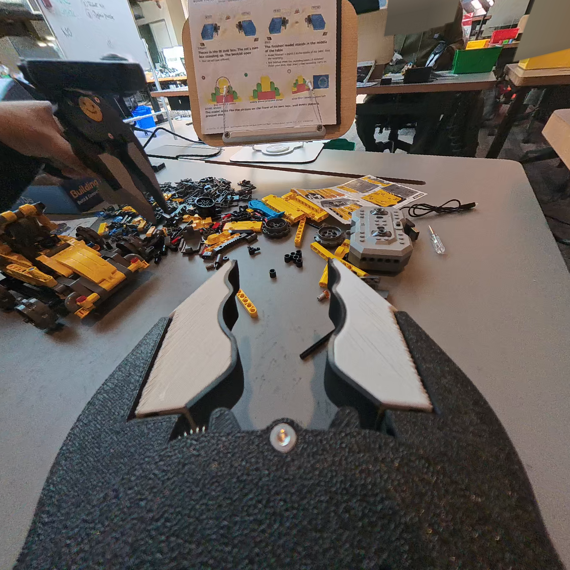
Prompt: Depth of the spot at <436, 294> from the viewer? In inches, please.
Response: approx. 9.5 inches

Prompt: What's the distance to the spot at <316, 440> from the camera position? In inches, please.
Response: approx. 2.0 inches

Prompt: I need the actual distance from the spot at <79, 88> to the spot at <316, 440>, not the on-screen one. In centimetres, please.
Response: approx. 38.9 centimetres

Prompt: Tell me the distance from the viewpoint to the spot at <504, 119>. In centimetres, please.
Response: approx. 140.5 centimetres

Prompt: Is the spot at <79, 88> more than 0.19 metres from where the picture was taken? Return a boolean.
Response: true

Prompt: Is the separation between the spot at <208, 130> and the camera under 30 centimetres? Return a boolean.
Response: false

